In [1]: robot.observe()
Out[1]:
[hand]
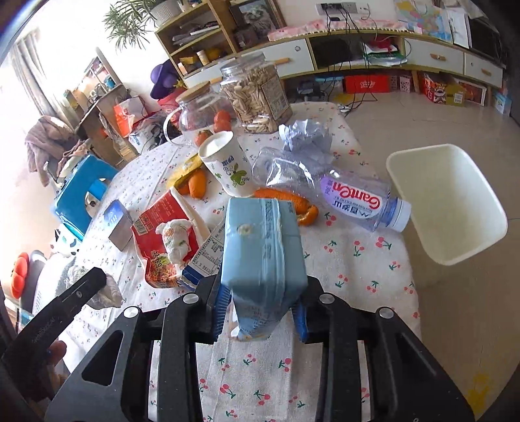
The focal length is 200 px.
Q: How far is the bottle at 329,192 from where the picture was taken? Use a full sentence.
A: The distance from the camera to the bottle at 329,192 comes out to 17.3 centimeters.
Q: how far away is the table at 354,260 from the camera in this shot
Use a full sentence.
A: In camera coordinates, the table at 354,260 has a depth of 17.9 centimeters.
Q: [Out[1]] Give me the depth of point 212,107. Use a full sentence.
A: The distance from the camera to point 212,107 is 35.8 centimeters.
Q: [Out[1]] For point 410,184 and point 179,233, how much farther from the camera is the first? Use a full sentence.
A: The depth of point 410,184 minus the depth of point 179,233 comes out to 12.6 centimeters.
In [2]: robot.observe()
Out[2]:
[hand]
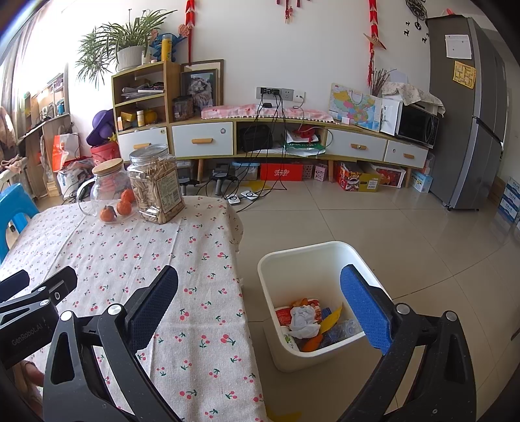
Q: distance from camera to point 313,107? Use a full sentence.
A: Point 313,107 sits 125.3 centimeters from the camera.
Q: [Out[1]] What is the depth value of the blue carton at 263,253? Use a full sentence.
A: The camera is separated from the blue carton at 263,253 by 7.2 centimeters.
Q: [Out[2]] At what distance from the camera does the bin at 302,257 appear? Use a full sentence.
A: Looking through the camera, the bin at 302,257 is about 42.0 centimeters away.
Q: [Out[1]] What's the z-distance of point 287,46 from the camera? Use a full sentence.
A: The distance between the lens and point 287,46 is 76.7 centimeters.
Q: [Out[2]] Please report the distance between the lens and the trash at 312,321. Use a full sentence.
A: From where the picture was taken, the trash at 312,321 is about 41.0 centimeters away.
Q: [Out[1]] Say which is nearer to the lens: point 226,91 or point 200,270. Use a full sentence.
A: Between point 226,91 and point 200,270, the one more in the foreground is point 200,270.
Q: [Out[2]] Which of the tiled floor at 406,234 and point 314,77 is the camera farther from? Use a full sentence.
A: Comparing the tiled floor at 406,234 with point 314,77, the object at greater depth is point 314,77.
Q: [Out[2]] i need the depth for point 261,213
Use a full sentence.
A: Point 261,213 has a depth from the camera of 99.7 centimeters.
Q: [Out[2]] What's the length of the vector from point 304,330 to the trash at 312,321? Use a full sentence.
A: The distance from point 304,330 to the trash at 312,321 is 3.5 centimeters.
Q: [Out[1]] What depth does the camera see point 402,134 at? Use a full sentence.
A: Relative to the camera, point 402,134 sits at a depth of 65.8 centimeters.
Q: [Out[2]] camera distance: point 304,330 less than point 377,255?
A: yep
